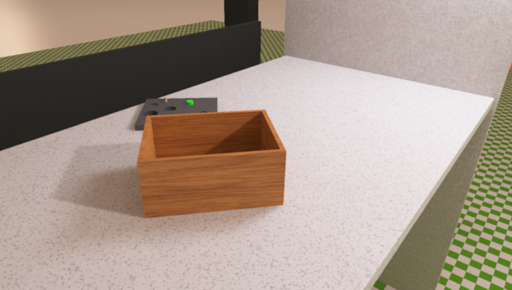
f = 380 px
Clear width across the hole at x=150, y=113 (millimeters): 34
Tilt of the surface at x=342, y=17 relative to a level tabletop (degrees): 90
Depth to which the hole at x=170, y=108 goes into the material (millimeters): 8
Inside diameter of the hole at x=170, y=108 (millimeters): 29
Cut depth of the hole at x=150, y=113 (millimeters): 11
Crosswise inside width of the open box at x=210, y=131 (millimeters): 140
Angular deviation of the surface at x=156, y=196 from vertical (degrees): 0
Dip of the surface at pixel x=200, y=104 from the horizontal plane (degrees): 0
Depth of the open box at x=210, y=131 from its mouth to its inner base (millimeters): 85
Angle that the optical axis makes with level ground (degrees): 28
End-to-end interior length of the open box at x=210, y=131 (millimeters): 187
